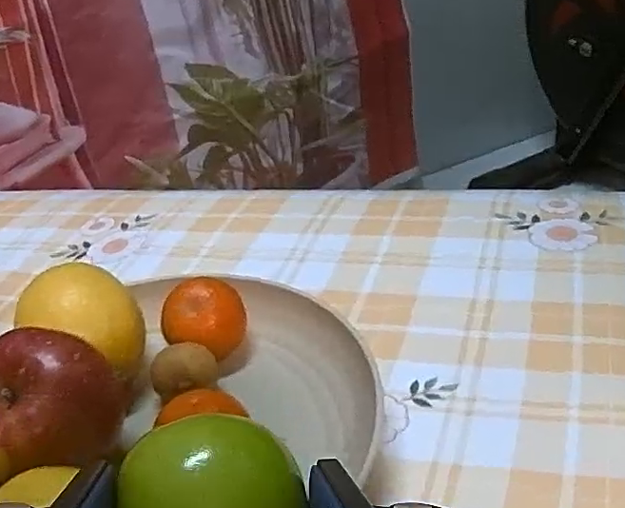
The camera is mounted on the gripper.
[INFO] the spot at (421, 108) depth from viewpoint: 1.42 meters
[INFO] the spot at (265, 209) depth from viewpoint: 0.45 meters
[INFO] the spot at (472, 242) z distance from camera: 0.38 meters
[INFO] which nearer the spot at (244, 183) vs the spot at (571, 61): The spot at (244, 183)
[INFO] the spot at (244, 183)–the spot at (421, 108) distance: 0.61 meters
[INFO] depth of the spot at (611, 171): 1.36 meters
